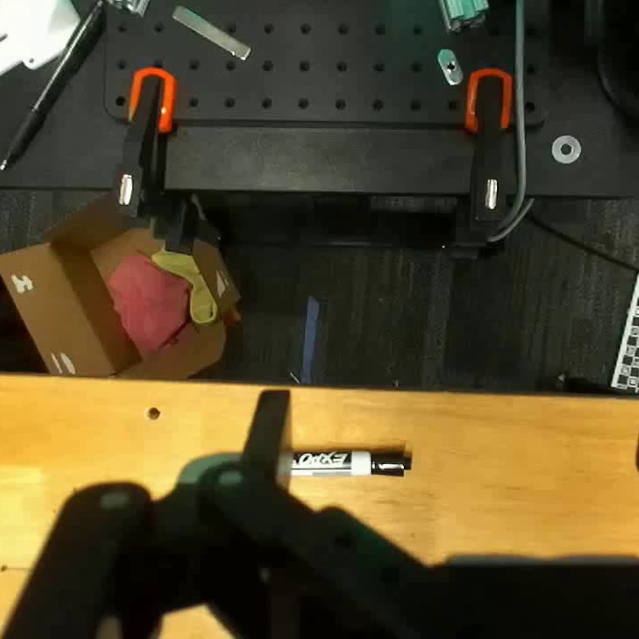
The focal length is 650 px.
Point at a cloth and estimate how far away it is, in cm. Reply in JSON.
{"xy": [147, 289], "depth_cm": 121.8}
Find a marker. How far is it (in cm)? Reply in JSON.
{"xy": [336, 462], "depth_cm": 45.5}
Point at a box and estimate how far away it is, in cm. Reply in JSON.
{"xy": [56, 272], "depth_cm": 109.5}
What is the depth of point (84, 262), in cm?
119.8
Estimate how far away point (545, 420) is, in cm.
45.8
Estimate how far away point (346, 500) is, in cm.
46.7
